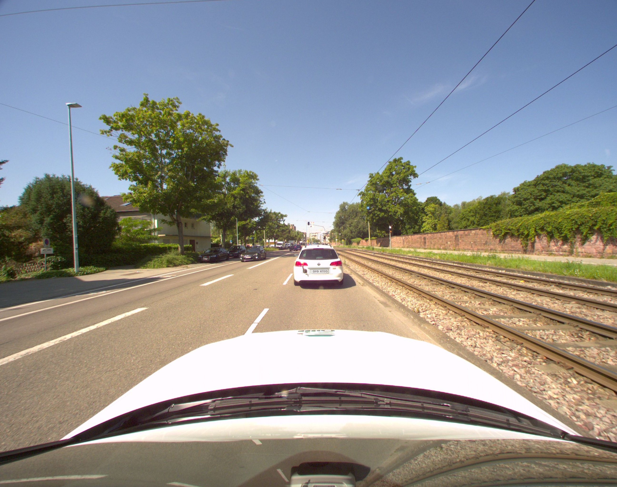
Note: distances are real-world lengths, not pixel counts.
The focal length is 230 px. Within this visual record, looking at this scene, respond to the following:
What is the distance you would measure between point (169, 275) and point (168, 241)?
22.7 metres

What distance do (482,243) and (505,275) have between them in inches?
500

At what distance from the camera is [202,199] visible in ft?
75.4

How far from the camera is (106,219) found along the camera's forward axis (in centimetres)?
1689

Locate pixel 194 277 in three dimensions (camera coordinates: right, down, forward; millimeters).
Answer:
(-5702, 1686, 11129)

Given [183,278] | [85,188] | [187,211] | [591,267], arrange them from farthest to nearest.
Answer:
[187,211], [85,188], [183,278], [591,267]

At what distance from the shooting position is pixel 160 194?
18.8m

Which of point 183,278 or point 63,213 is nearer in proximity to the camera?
point 183,278

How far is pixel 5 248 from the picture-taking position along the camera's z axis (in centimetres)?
1475

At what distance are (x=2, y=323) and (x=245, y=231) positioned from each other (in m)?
38.3

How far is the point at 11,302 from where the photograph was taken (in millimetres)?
7747

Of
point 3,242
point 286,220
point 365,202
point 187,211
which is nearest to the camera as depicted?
point 3,242

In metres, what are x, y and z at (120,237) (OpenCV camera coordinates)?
(-18.56, -0.45, 22.28)

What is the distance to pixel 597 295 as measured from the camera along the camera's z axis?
5966 mm

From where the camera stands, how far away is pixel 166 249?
1005 inches

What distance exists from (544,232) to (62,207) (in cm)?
3075

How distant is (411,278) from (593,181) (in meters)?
67.8

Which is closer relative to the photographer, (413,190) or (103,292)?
(103,292)

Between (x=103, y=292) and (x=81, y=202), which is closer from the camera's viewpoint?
(x=103, y=292)

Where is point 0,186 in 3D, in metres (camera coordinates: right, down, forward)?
(-29.34, -5.16, 21.69)

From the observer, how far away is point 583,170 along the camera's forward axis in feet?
161

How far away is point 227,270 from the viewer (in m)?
13.6

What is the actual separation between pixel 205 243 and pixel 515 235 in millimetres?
41472
